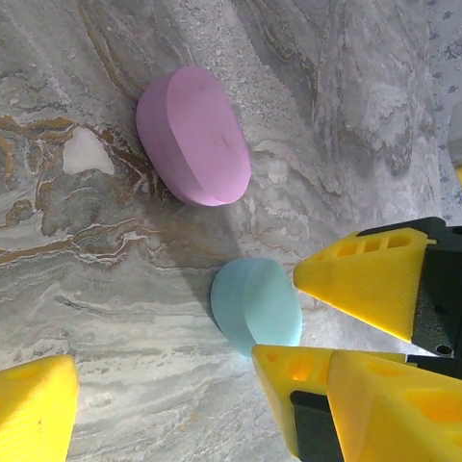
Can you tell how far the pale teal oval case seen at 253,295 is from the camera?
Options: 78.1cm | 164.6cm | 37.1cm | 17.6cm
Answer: 17.6cm
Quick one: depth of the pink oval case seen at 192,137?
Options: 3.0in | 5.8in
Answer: 5.8in
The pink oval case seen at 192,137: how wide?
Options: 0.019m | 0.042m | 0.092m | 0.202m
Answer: 0.042m
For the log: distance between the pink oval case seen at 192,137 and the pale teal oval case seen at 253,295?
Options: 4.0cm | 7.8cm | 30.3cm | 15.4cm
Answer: 7.8cm
